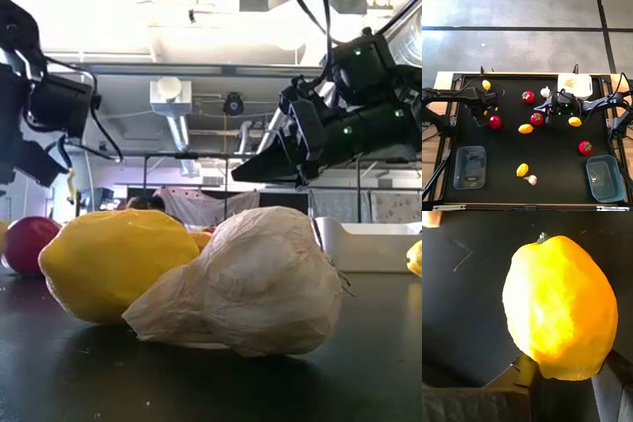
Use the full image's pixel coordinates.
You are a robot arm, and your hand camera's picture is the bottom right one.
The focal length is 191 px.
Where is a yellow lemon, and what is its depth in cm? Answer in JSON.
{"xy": [559, 307], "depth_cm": 7.2}
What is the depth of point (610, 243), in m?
0.114
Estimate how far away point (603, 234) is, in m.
0.112
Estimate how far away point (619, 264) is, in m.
0.118
